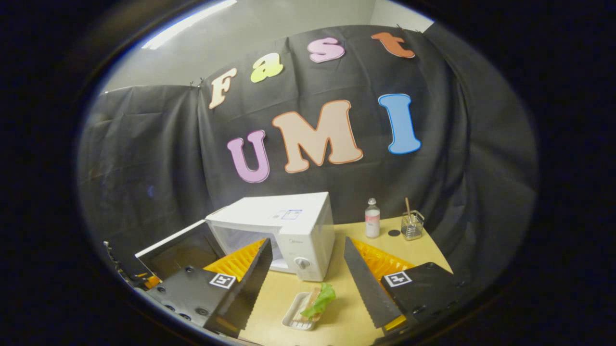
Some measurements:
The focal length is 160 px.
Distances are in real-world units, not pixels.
What's the as-the-crow-flies distance from point x=207, y=112 to point x=277, y=214? Roughly is fine.

around 98 cm

Please tell me the depth of point x=414, y=186 as seen from the camera. Roughly is fine.

around 59 cm

Point x=302, y=228 and point x=381, y=200: how much farther off is the second one? Roughly is fine.

around 32 cm

Quick one: depth of point x=207, y=112? Roughly is fine.

around 82 cm

